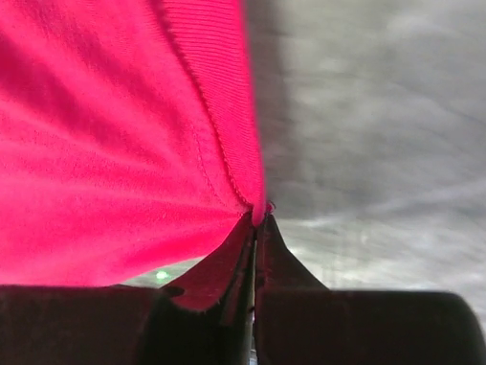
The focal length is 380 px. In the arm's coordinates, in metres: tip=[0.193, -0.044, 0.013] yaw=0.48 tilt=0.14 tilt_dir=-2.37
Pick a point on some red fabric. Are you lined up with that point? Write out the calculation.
Red fabric: at (109, 166)
Where the gripper would land: (258, 218)
Error right in the image ≈ -0.051 m
Error up in the image ≈ 0.028 m
Image right, in the arm's axes = (cos(yaw), sin(yaw)) = (cos(0.48), sin(0.48)) = (0.887, 0.462)
Image up, in the arm's axes = (-sin(yaw), cos(yaw)) = (-0.462, 0.887)
Move = error right * image right + error up * image up = -0.051 * (0.887, 0.462) + 0.028 * (-0.462, 0.887) = (-0.058, 0.001) m
New position = tip + move = (0.193, -0.044) + (-0.058, 0.001) = (0.135, -0.043) m
Distance to move = sqrt((-0.058)^2 + 0.001^2) = 0.058 m
Lined up (within 0.02 m)? 0.058 >= 0.02, so no
